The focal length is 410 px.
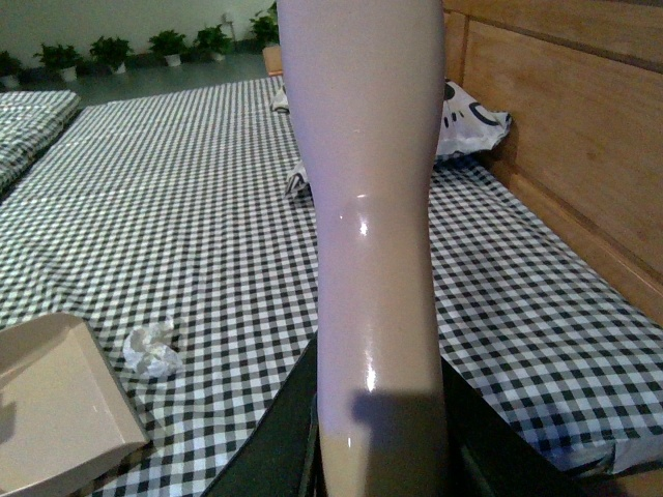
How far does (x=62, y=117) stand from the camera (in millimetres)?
1274

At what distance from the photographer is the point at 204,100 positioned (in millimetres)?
1328

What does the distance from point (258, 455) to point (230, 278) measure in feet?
1.86

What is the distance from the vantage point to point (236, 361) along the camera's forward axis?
0.49m

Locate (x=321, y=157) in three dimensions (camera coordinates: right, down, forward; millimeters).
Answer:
(-2, -20, 87)

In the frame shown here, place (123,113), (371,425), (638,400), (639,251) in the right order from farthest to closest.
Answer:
(123,113)
(639,251)
(638,400)
(371,425)

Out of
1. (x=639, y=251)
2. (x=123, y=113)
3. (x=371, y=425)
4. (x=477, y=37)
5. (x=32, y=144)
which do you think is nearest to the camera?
(x=371, y=425)

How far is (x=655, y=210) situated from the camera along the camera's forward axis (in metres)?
0.46

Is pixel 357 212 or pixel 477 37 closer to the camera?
pixel 357 212

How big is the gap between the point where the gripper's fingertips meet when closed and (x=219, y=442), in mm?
370

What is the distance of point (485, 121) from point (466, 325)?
438 millimetres

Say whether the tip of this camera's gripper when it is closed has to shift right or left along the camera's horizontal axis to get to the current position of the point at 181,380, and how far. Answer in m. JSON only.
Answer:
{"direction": "left", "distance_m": 0.180}

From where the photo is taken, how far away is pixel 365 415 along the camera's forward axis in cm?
6.9

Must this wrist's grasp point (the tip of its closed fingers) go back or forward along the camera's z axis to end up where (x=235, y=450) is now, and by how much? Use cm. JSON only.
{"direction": "forward", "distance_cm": 30.0}

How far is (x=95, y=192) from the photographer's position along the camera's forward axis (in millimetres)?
879

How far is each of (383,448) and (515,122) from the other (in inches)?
29.69

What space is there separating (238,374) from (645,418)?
413mm

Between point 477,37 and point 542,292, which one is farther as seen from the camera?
point 477,37

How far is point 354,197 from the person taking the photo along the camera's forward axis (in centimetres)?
8.1

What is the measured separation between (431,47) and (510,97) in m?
0.72

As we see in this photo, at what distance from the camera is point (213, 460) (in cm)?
39.5

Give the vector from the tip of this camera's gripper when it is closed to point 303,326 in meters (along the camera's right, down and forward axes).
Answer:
(-0.043, 0.070, 0.422)

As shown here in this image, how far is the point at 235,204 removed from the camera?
0.79 meters

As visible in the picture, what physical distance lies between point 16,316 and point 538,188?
0.82 m

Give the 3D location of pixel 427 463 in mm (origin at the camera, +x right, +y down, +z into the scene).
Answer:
(16, 35, 68)

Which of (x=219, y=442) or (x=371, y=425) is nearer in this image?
(x=371, y=425)

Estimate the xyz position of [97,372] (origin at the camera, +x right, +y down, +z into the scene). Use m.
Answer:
(-0.270, 0.137, 0.473)
